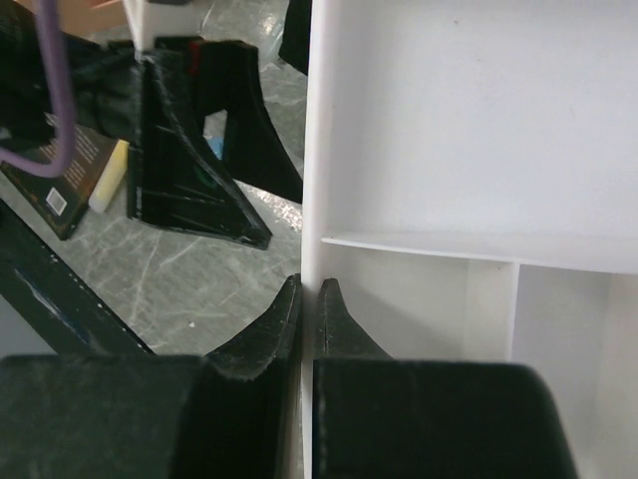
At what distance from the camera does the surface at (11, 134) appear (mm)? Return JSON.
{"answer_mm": 251}
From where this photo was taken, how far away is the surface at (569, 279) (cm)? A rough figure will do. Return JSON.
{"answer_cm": 18}
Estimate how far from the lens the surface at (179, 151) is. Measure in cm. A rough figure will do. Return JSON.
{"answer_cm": 23}
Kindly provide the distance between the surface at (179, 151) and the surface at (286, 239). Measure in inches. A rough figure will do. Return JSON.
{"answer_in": 8}
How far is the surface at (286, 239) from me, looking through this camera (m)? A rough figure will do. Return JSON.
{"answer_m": 0.42}
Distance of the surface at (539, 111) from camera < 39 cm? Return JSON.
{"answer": true}
